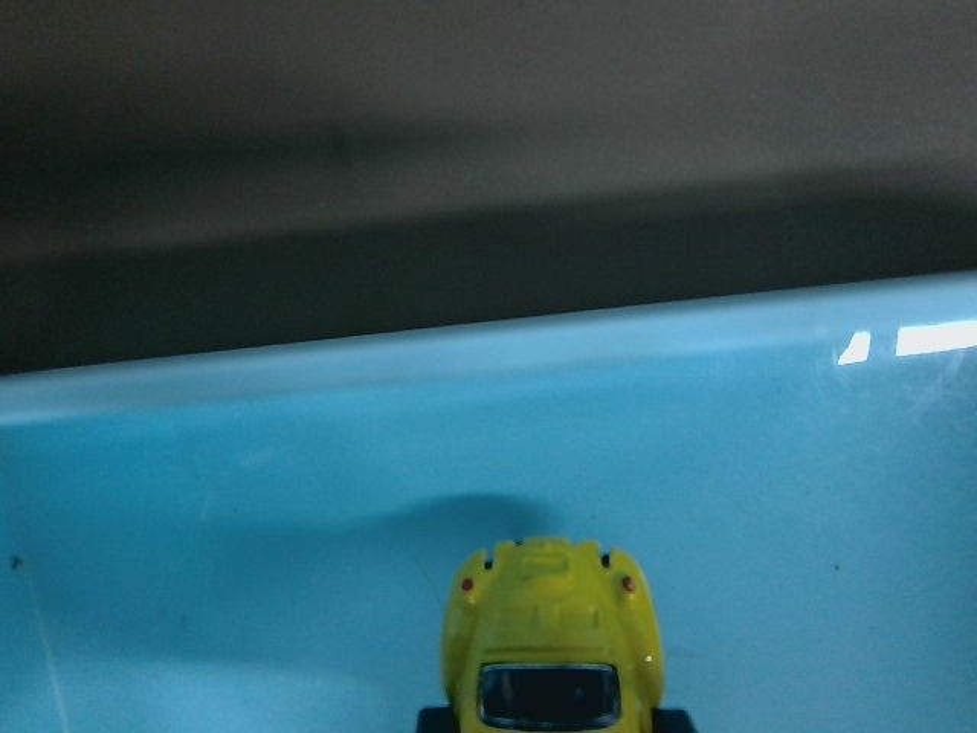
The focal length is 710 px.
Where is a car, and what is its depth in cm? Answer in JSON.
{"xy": [548, 642], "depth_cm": 12.4}
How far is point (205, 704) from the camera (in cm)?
19.3
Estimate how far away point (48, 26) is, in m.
0.167
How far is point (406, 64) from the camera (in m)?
0.163
